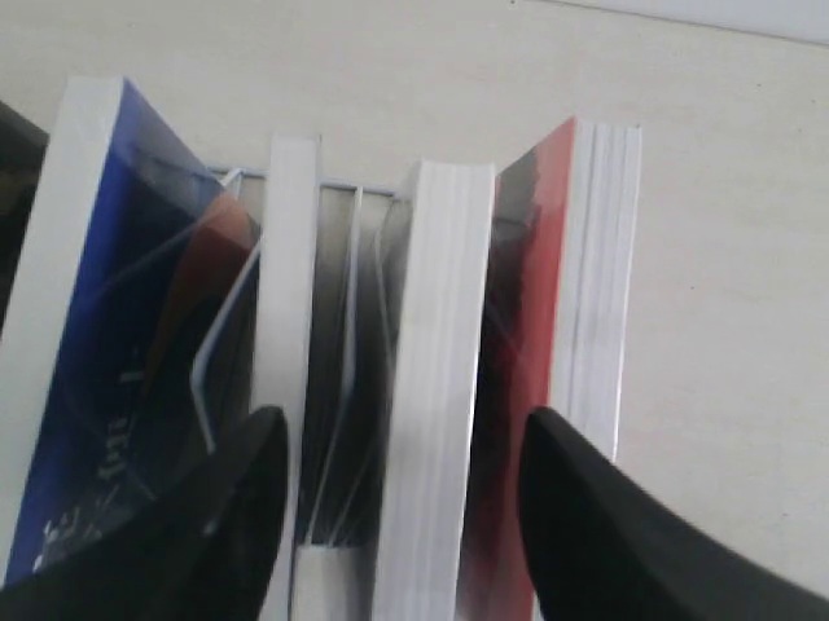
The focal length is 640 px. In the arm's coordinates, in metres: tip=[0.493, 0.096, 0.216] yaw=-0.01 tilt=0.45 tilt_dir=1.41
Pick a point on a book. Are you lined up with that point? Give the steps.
Book: at (139, 242)
Where the gripper would land: (403, 441)
Gap right in the image ≈ -0.064 m
Gap up in the image ≈ 0.044 m
Image right, in the arm's axes = (cos(yaw), sin(yaw)) = (cos(-0.01), sin(-0.01)) = (1.000, -0.010)
Image up, in the arm's axes = (-sin(yaw), cos(yaw)) = (0.010, 1.000)
Move = gap right * image right + gap up * image up = -0.064 * (1.000, -0.010) + 0.044 * (0.010, 1.000) = (-0.064, 0.045) m
New position = tip + move = (0.493, 0.096) + (-0.064, 0.045) = (0.429, 0.141) m
Distance to move = sqrt((-0.064)^2 + 0.045^2) = 0.078 m
Lined up (within 0.02 m)? 0.078 >= 0.02, so no
